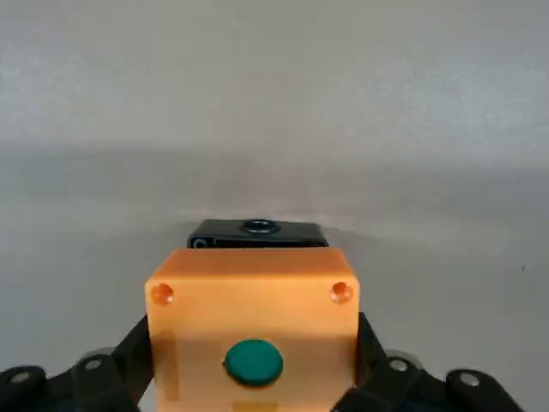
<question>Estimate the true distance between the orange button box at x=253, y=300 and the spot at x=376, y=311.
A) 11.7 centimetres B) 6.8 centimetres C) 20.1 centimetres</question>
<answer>A)</answer>
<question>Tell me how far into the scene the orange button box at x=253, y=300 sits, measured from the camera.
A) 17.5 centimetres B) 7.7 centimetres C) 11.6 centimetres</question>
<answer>C)</answer>
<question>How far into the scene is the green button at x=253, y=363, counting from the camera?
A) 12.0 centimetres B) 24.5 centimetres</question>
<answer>A)</answer>
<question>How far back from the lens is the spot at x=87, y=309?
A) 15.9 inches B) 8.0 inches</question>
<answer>B)</answer>
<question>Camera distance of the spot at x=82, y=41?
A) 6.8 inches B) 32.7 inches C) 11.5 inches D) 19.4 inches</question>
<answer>A)</answer>
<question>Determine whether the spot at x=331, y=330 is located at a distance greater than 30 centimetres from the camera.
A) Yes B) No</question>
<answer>B)</answer>
